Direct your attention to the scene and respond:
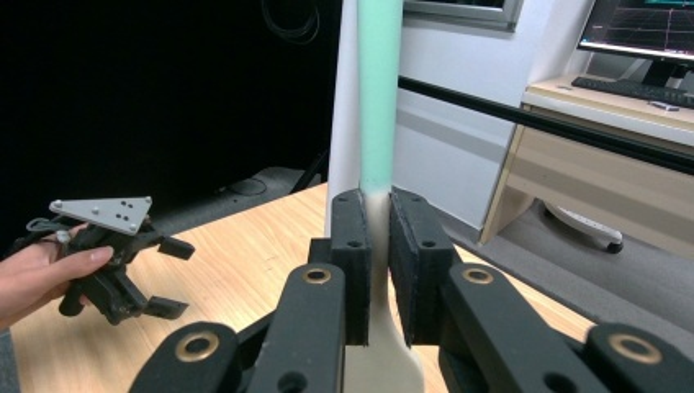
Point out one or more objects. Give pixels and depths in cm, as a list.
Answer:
- spatula (378, 99): 9.1 cm

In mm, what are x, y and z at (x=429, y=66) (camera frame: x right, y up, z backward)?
(384, 599, -1639)

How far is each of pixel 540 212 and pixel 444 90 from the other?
1.20 m

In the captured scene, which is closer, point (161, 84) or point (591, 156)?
point (591, 156)

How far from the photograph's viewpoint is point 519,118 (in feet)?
3.70

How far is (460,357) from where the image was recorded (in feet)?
0.23

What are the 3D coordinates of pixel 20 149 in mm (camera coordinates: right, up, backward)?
(-1107, 157, -1201)

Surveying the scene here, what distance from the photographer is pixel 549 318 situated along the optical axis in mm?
512

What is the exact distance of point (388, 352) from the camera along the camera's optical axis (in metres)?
0.12

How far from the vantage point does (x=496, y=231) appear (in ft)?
5.92

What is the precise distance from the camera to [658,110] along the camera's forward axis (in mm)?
1178

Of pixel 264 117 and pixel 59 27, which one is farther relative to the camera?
pixel 264 117

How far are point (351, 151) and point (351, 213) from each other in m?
0.11

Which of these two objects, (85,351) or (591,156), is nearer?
(85,351)

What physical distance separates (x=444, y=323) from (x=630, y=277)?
2021 mm

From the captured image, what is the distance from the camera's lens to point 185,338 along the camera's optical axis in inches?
2.17

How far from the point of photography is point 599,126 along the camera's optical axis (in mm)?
1216

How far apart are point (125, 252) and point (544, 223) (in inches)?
80.80
